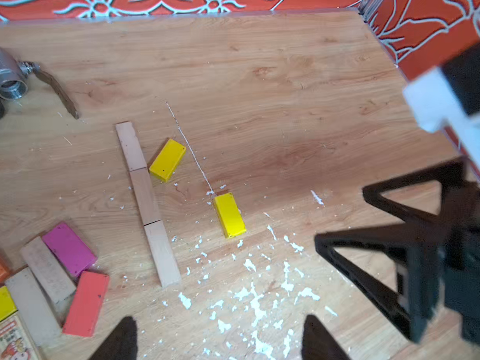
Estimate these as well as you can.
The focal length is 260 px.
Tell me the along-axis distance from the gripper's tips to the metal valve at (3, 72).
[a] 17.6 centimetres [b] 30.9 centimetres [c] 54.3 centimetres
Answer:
[b]
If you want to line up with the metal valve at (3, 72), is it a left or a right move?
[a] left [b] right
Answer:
[a]
